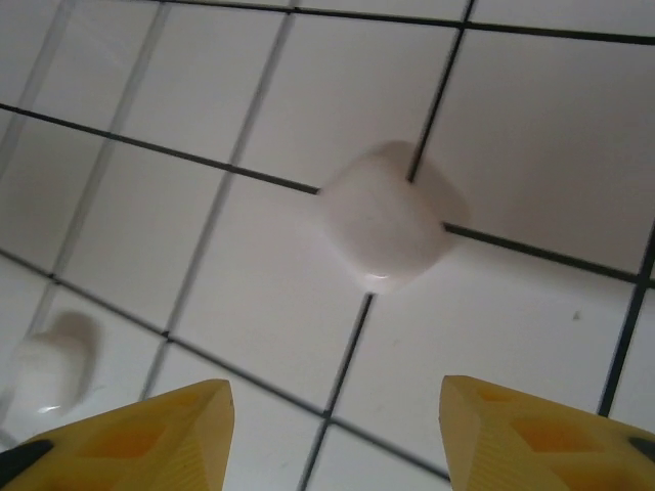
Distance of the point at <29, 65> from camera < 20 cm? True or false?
false

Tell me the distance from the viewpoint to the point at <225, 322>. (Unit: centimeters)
21.0 cm

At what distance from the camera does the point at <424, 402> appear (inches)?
6.8 in

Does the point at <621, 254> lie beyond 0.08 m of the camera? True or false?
true

